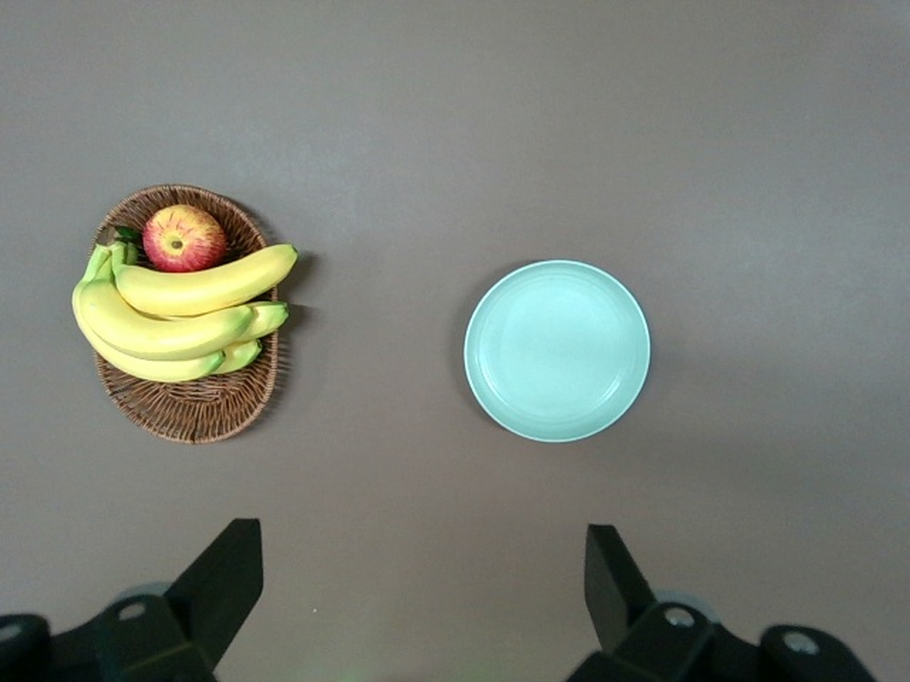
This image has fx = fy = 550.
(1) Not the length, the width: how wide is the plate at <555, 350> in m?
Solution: 0.199
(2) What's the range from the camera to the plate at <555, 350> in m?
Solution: 0.611
